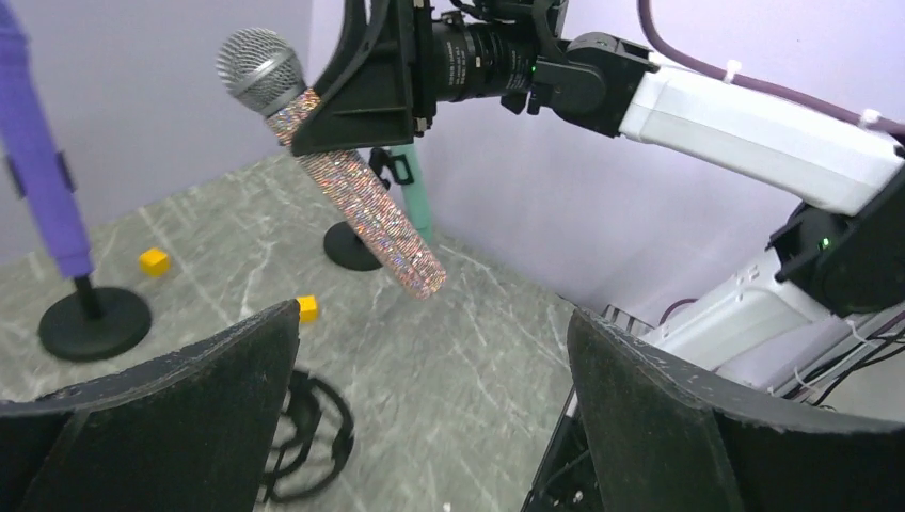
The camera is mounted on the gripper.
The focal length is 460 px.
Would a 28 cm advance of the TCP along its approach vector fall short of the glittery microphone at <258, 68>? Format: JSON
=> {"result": false}
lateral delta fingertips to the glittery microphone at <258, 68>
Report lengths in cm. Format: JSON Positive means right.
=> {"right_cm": -11.7}
